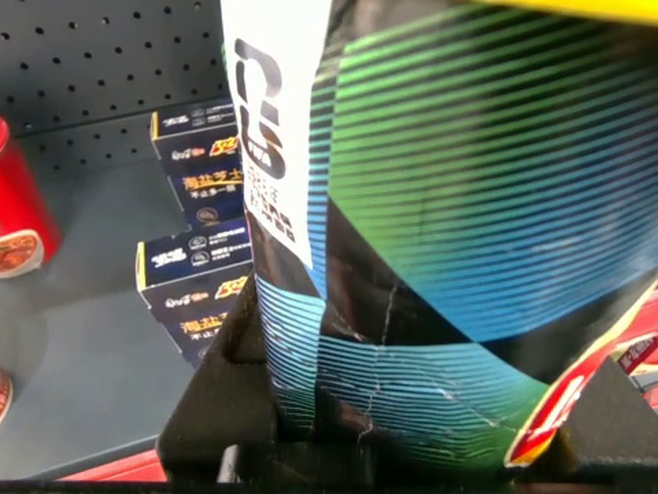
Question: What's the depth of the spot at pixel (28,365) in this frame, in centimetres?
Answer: 33.6 centimeters

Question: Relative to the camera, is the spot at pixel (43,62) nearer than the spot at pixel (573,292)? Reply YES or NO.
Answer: NO

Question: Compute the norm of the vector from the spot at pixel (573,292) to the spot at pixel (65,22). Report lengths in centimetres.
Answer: 44.2 centimeters

